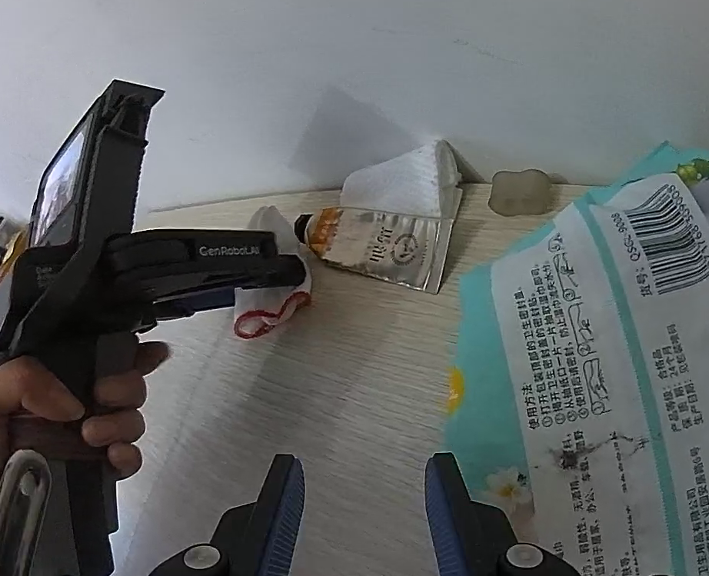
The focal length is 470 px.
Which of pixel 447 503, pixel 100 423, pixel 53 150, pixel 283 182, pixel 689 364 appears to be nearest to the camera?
pixel 447 503

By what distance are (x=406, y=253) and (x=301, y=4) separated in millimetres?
144

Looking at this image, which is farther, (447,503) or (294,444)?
(294,444)

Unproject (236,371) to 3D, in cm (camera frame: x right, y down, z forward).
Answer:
(-7.6, 5.3, 29.4)

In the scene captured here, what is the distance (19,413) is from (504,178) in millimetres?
261

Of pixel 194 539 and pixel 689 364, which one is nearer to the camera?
pixel 689 364

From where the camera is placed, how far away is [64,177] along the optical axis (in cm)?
20.1

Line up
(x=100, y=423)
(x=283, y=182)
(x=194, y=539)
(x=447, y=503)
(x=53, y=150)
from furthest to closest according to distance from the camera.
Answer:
(x=53, y=150)
(x=283, y=182)
(x=194, y=539)
(x=100, y=423)
(x=447, y=503)

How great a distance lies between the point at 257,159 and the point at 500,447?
284 millimetres

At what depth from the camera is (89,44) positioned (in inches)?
11.26

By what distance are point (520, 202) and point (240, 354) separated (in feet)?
0.643

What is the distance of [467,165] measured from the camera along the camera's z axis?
25.4 centimetres

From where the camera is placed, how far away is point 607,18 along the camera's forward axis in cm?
13.9

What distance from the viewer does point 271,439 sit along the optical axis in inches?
9.67

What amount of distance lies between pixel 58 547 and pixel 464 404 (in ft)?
0.573

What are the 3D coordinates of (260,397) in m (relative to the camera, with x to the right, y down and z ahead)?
(-0.056, 0.064, 0.269)

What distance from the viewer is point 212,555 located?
2.88 inches

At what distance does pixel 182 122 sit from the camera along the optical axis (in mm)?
344

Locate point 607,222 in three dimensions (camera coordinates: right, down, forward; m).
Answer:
(0.094, -0.027, 0.157)

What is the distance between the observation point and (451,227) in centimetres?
24.5

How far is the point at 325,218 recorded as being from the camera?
29.7 centimetres

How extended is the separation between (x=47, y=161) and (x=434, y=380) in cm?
64.6

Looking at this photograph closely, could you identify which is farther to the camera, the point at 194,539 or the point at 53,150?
the point at 53,150
